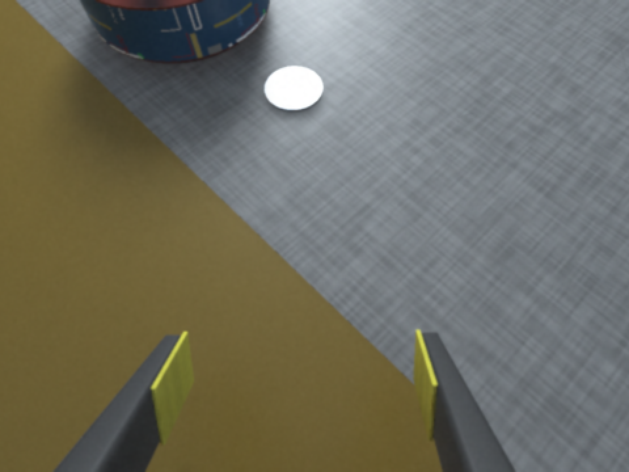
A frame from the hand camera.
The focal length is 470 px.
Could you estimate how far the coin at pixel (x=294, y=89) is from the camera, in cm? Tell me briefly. The coin at pixel (x=294, y=89) sits about 20.3 centimeters away.
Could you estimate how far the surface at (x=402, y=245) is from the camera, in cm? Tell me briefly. The surface at (x=402, y=245) sits about 16.8 centimeters away.
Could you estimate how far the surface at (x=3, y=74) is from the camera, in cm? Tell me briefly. The surface at (x=3, y=74) sits about 21.7 centimeters away.
